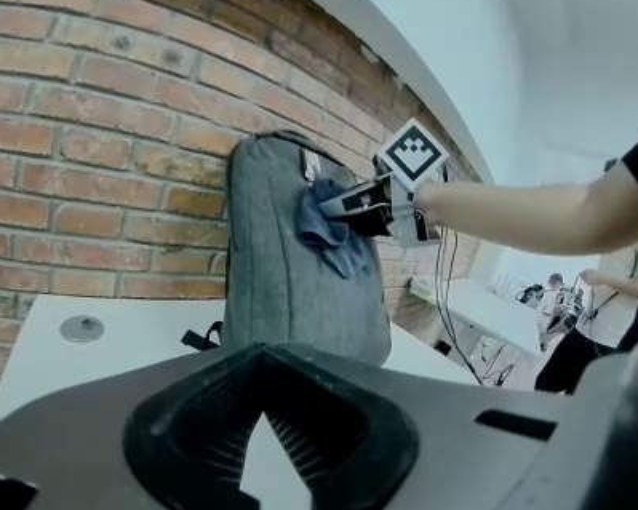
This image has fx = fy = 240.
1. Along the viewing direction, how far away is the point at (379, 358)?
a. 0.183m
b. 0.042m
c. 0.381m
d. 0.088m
c
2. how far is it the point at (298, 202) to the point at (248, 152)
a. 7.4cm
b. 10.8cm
b
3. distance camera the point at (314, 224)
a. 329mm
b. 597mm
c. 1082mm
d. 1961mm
a
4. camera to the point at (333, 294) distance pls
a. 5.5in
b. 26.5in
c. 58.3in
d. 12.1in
d
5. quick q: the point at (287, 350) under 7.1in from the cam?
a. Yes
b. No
a
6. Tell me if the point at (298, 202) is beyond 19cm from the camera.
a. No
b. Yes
b
